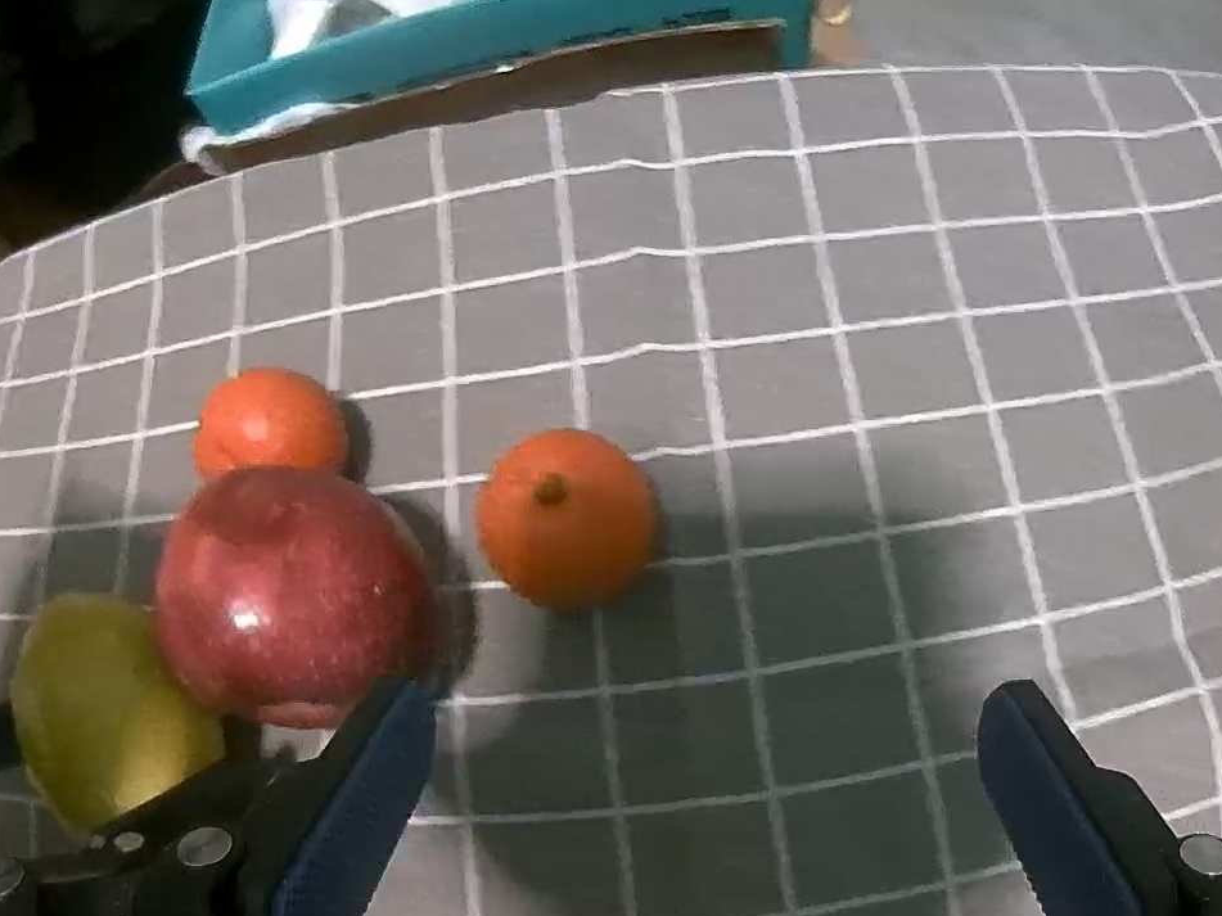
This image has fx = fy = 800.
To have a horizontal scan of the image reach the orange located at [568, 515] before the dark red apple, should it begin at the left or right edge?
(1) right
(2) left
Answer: 1
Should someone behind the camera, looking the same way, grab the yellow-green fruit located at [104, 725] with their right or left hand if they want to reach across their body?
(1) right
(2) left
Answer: 1
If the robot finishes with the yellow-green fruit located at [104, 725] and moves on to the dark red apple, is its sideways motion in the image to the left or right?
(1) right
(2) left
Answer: 1
